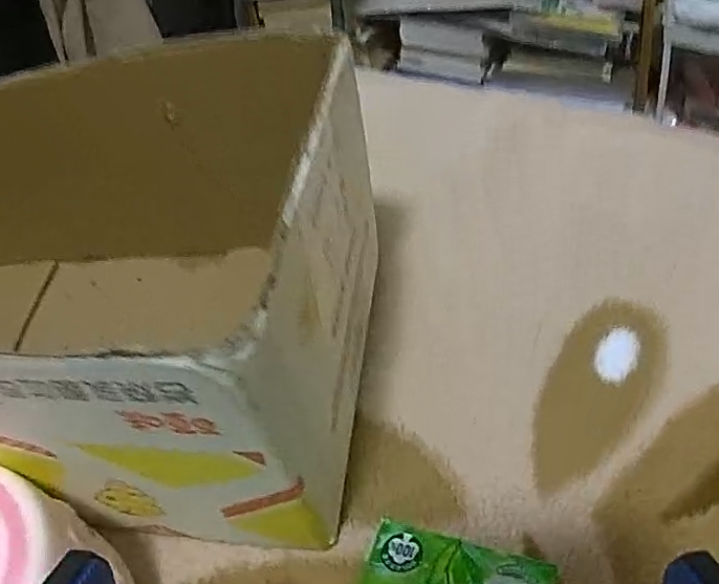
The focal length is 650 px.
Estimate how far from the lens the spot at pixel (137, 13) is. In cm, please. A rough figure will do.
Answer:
105 cm
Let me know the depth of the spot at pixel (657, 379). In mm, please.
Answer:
233 mm
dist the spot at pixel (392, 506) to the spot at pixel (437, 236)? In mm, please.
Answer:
143 mm
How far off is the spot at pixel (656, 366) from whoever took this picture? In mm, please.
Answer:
238 mm
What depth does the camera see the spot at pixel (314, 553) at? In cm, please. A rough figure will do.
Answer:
21 cm
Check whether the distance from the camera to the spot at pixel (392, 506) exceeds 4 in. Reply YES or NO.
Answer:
YES
